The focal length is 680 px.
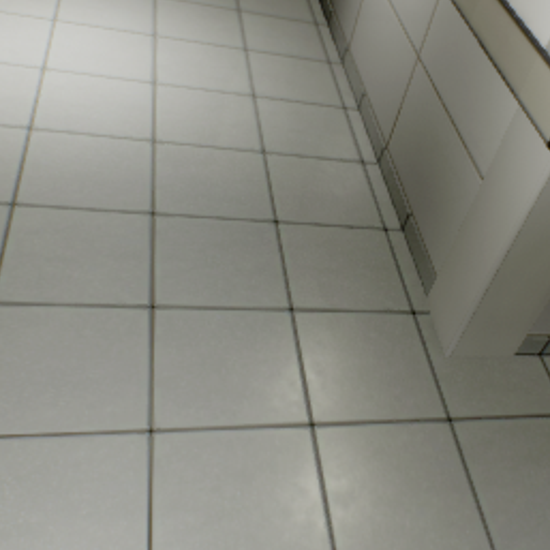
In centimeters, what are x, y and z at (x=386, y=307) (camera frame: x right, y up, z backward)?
(46, -13, -271)

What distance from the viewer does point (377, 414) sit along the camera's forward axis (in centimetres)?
234

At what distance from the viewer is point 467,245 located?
2.43 metres

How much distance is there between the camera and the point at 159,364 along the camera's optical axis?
2.34 meters

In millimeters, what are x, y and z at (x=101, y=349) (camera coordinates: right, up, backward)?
(-541, -239, -2349)

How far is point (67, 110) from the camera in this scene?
3244 millimetres

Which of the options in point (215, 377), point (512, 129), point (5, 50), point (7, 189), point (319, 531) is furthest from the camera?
point (5, 50)

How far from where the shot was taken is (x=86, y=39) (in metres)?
3.72

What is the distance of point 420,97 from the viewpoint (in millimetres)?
2959

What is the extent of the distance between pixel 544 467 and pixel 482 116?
1.27 meters

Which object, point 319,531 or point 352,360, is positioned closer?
point 319,531

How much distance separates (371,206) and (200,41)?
5.05ft

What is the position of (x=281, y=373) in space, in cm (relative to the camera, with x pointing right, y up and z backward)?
(4, -34, -240)

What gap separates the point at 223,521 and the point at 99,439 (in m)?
0.44

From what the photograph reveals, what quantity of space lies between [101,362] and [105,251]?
513 mm

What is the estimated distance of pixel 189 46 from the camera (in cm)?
389

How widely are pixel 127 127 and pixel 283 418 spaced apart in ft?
5.41

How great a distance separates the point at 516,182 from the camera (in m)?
2.11

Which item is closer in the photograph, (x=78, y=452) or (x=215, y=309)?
(x=78, y=452)

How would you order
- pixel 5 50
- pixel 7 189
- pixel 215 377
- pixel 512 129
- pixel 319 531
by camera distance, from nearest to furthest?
1. pixel 319 531
2. pixel 512 129
3. pixel 215 377
4. pixel 7 189
5. pixel 5 50

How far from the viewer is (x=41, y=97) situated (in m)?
3.28

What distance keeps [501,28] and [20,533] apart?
81.2 inches

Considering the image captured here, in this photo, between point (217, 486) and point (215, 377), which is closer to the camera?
point (217, 486)
